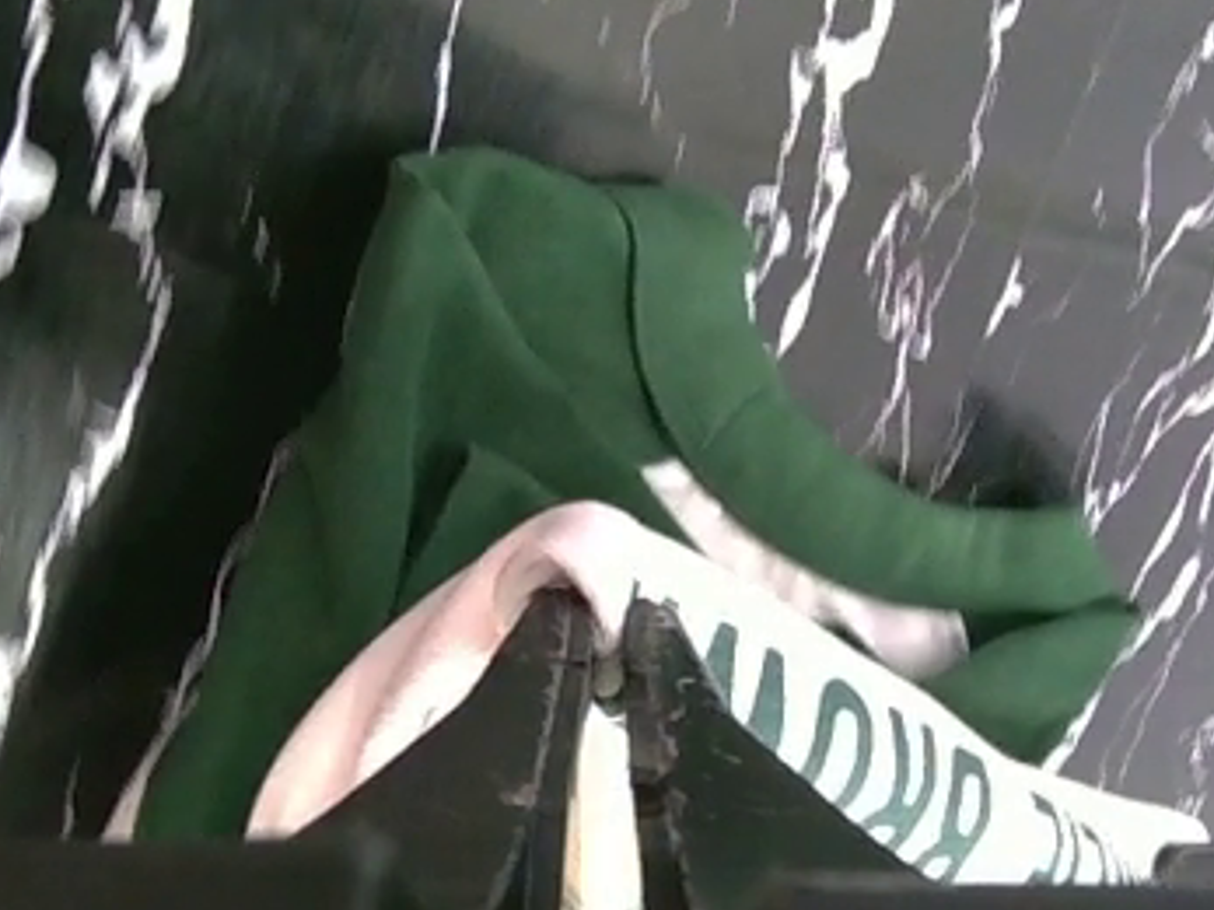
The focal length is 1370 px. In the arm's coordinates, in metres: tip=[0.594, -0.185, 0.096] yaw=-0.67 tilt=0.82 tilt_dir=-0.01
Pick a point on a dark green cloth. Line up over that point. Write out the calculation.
Dark green cloth: pixel (547, 337)
Where the gripper would land: (610, 630)
Error right in the image ≈ 0.047 m (as if seen from straight overhead; perspective puts the point's pixel left of the landing spot)
Error up in the image ≈ 0.004 m
Image right, in the arm's axes = (cos(yaw), sin(yaw)) = (cos(-0.67), sin(-0.67)) = (0.784, -0.621)
Image up, in the arm's axes = (-sin(yaw), cos(yaw)) = (0.621, 0.784)
Move = error right * image right + error up * image up = 0.047 * (0.784, -0.621) + 0.004 * (0.621, 0.784) = (0.039, -0.026) m
Goal = tip + move = (0.594, -0.185) + (0.039, -0.026) = (0.633, -0.211) m
Distance to move = sqrt(0.039^2 + (-0.026)^2) = 0.047 m
Lined up before moving (within 0.02 m)? 0.047 >= 0.02, so no
